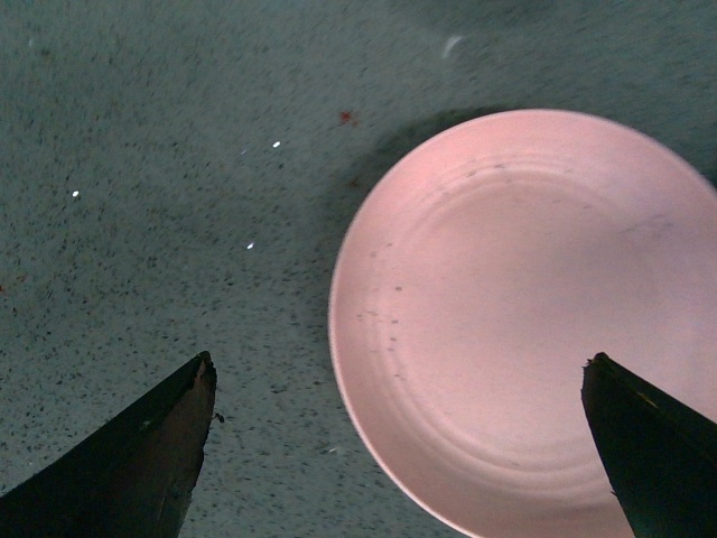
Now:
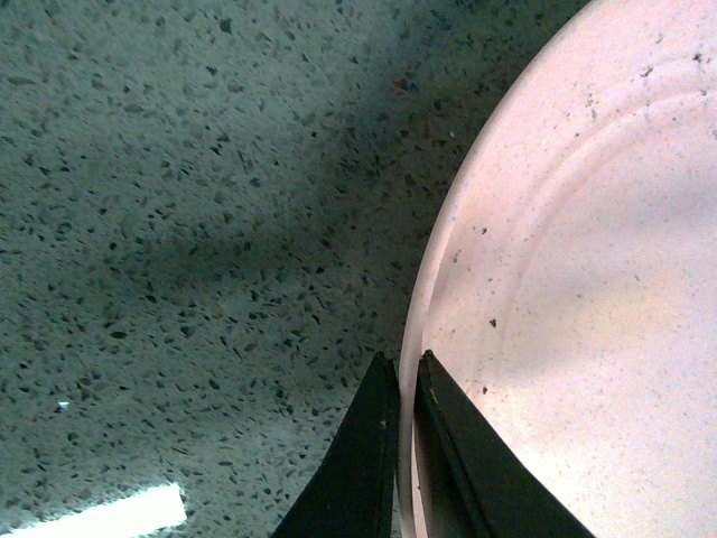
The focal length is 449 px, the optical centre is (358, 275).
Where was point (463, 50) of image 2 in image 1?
[378, 169]
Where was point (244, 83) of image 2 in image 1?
[285, 186]
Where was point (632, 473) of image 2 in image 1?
[482, 374]
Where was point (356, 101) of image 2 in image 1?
[330, 191]
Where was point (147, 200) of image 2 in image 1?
[245, 230]
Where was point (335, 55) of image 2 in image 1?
[322, 174]
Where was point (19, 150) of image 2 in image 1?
[204, 213]
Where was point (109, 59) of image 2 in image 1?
[237, 181]
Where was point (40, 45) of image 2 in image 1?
[216, 178]
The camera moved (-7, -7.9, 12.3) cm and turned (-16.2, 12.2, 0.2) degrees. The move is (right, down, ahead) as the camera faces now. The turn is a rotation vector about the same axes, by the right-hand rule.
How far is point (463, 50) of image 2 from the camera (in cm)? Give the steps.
Match in image 1: (378, 169)
Lens distortion: small
Corrected for the turn = (378, 169) rotated by (16.2, -12.2, -0.2) degrees = (277, 18)
Parallax in x = 277 - 463 = -186 px
Pixels from centre = 277 - 358 = -81 px
Depth = (focal length × move right - pixels from centre × move ahead) / parallax = (449 × (-7) - (-81) × 12.3) / (-186) = (-3143 - (-996.3)) / (-186) = -2146.7 / (-186) = 11.5 cm
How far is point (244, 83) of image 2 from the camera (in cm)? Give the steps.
Match in image 1: (285, 186)
Lens distortion: small
Corrected for the turn = (285, 186) rotated by (16.2, -12.2, -0.2) degrees = (166, 31)
Parallax in x = 166 - 244 = -78 px
Pixels from centre = 166 - 358 = -192 px
Depth = (focal length × move right - pixels from centre × move ahead) / parallax = (449 × (-7) - (-192) × 12.3) / (-78) = (-3143 - (-2361.6)) / (-78) = -781.4 / (-78) = 10.0 cm
